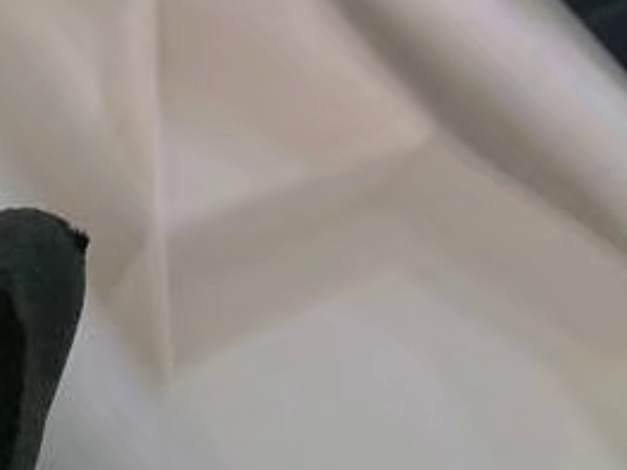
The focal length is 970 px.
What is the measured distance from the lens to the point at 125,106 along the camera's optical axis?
0.24 metres

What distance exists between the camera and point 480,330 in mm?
270

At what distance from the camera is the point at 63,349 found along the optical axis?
3.93 inches

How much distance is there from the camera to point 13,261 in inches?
3.43

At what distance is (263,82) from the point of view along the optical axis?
288 millimetres

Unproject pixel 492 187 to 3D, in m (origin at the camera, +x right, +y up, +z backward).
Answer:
(0.056, 0.016, -0.307)

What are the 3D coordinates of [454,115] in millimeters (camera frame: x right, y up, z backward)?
(45, 39, -314)

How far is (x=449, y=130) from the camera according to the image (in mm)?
314

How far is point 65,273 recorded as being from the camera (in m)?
0.10

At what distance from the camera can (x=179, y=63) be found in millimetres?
269

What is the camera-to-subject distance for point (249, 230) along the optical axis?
245 mm

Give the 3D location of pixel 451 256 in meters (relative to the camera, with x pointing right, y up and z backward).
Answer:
(0.040, -0.005, -0.284)
